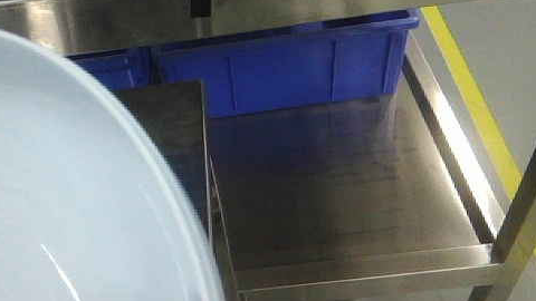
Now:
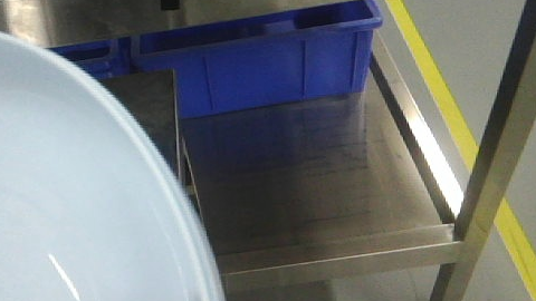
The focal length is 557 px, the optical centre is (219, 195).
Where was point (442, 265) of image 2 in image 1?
[476, 287]
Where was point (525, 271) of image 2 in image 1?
out of view
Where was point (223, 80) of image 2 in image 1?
[247, 81]
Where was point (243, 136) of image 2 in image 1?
[267, 140]
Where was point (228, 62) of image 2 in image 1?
[253, 62]
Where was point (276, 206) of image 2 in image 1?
[300, 217]
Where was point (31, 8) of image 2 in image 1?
[48, 13]
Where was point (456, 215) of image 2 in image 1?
[495, 236]
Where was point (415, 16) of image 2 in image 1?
[446, 11]
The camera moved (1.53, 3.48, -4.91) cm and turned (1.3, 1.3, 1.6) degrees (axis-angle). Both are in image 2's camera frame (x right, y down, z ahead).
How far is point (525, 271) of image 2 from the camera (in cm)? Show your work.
In image 1: out of view, so can't triangulate
Depth: about 128.4 cm
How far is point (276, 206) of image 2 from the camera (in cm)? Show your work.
In image 1: (300, 217)
Lens distortion: small
With the camera's turn undone = (300, 217) rotated by (-1.3, -1.3, -1.6) degrees = (288, 227)
Disparity in y = 227 - 206 = 21 px
Pixels from centre = 227 - 195 = 32 px
Depth = (focal length * move down - pixels from centre * move ahead) / disparity = (557 * 3.48 - 32 * (-4.91)) / 21 = (1938.36 - (-157.12)) / 21 = 2095.48 / 21 = 99.8 cm
